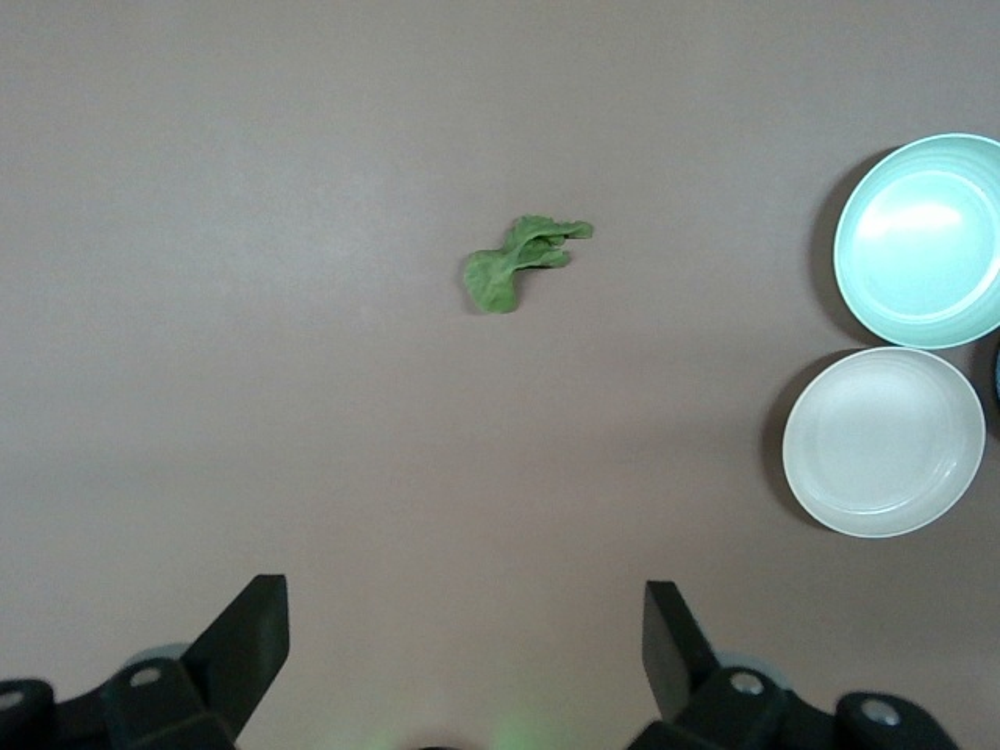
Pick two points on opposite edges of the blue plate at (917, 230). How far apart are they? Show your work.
Physical size ≈ 19.4 cm
Edges: (917, 141), (917, 347)
Size in pixels = 347 − 141 = 206 px
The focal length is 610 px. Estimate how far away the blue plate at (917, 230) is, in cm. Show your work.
Depth = focal length × physical size ÷ size in pixels = 610 × 19.4 ÷ 206 = 57.4 cm
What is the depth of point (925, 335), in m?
0.59
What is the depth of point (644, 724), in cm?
68.7
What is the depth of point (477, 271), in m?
0.58
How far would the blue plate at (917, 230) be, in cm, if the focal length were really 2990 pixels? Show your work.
Depth = focal length × physical size ÷ size in pixels = 2990 × 19.4 ÷ 206 = 281.6 cm
